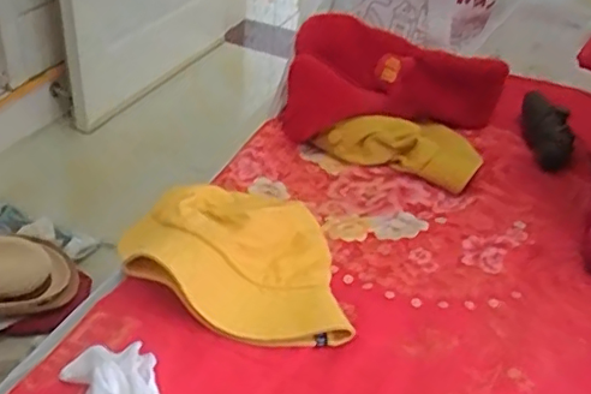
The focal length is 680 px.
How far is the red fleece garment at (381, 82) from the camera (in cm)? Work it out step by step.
Opposite edges: (288, 68), (494, 110)
Physical size ≈ 27.1 cm
Apparent size = √((494 − 288)² + (110 − 68)²) = 210 px
Depth = focal length × physical size ÷ apparent size = 680 × 27.1 ÷ 210 = 87.8 cm
